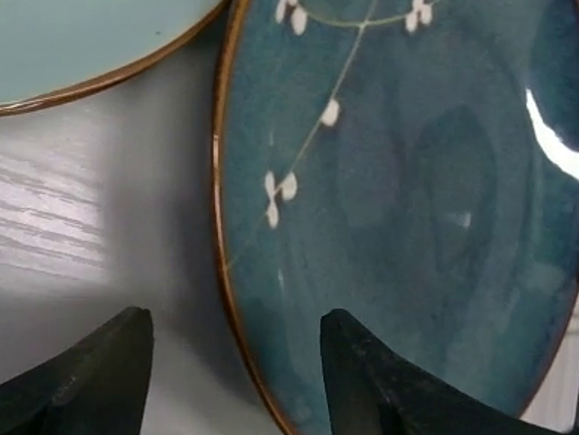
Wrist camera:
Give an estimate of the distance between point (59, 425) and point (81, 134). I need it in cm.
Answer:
Roughly 7.6 centimetres.
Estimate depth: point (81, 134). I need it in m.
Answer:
Roughly 0.138 metres.
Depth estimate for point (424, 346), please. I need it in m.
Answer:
Roughly 0.220 metres.
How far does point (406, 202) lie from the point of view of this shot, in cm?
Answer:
Roughly 21.4 centimetres.
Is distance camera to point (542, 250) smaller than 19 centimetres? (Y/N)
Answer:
N.
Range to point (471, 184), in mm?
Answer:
Roughly 239 millimetres.
